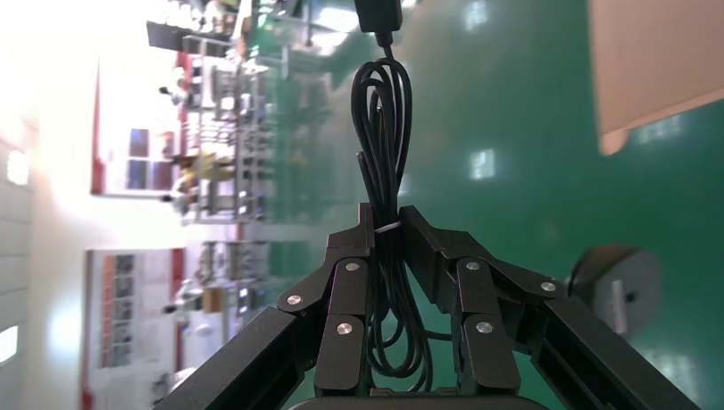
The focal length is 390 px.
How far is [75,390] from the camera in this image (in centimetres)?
513.3

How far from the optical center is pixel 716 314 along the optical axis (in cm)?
40.0

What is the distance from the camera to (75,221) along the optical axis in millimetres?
5222

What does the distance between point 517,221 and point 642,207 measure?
187mm

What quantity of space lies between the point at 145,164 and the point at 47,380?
310.1 centimetres

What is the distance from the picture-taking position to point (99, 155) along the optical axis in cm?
527.5

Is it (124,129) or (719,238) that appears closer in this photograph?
(719,238)

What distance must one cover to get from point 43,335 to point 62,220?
5.025 ft

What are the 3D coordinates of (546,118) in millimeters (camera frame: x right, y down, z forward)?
(280, -131, 586)

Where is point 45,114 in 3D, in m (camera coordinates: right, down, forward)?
(-4.159, -1.183, 5.075)

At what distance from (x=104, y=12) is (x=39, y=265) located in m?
3.465

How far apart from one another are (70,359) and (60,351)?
6.43 inches

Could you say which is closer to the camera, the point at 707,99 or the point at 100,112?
the point at 707,99

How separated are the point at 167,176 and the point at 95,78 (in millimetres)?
1603

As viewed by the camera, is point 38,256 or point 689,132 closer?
point 689,132

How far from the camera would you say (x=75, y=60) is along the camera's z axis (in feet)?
17.012

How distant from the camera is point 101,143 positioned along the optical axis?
528.1 centimetres

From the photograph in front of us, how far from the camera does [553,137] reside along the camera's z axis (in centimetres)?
57.4

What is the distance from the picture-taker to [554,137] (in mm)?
572

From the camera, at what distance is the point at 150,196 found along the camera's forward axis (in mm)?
5453

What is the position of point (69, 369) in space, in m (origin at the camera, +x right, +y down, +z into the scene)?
(-3.910, 2.197, 5.131)
